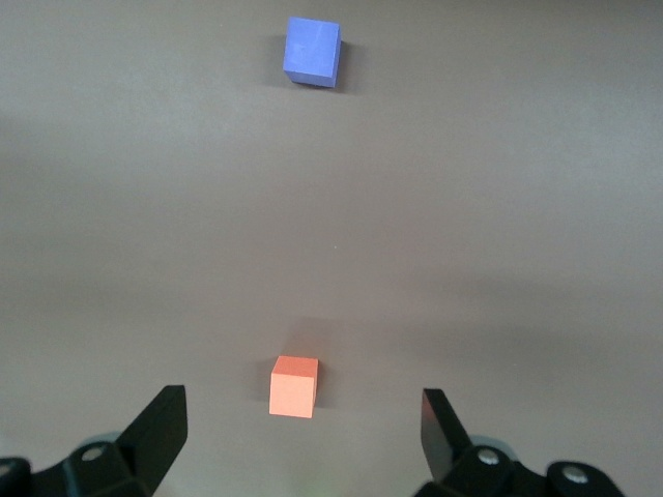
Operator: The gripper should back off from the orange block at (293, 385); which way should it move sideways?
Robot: Right.
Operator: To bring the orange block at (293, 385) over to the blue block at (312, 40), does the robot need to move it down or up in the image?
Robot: Up.
